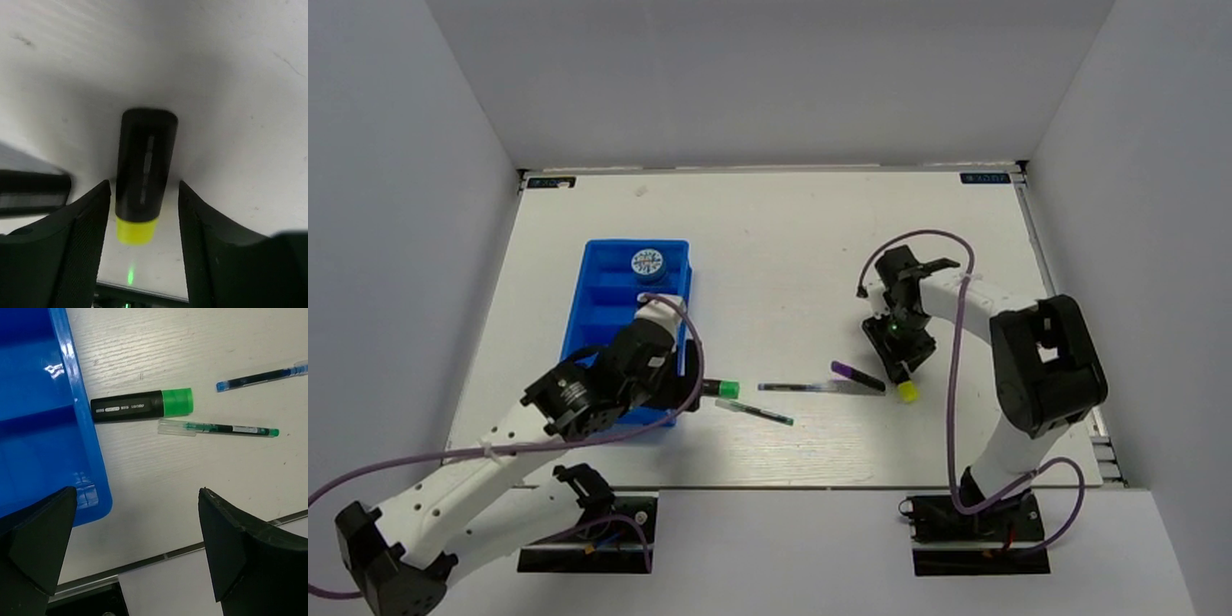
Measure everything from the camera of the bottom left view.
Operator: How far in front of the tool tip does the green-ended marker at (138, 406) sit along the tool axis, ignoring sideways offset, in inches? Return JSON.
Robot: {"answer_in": 4.9}
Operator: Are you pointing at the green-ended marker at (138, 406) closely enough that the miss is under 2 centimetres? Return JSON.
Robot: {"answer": false}
